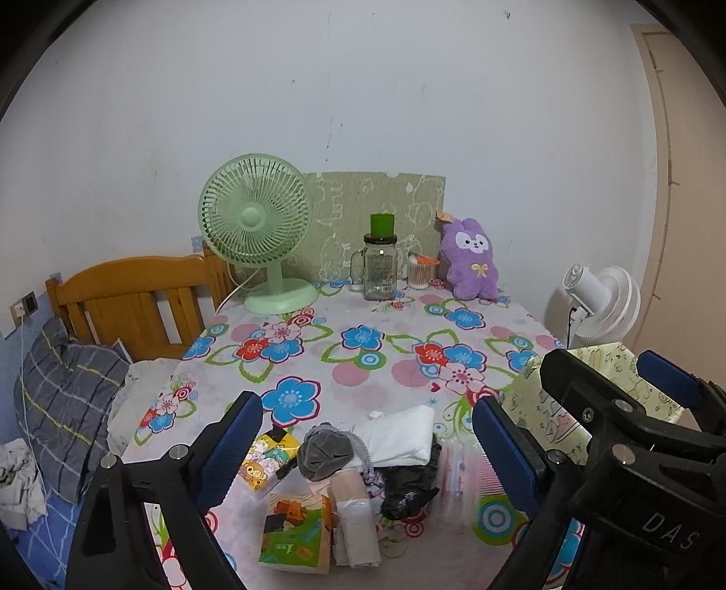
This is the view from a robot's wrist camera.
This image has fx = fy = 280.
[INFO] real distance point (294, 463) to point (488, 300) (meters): 0.566
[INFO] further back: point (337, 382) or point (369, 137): point (369, 137)
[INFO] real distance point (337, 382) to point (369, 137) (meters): 0.569
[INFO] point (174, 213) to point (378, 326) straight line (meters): 0.634
